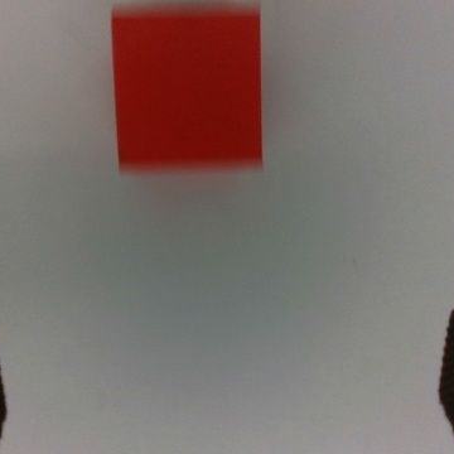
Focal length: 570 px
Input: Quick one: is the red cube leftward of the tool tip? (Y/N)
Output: Y
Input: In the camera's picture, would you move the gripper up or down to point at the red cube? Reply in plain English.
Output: Up from the camera's view.
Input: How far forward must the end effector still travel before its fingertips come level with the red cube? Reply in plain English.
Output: Around 3.7 inches forward.
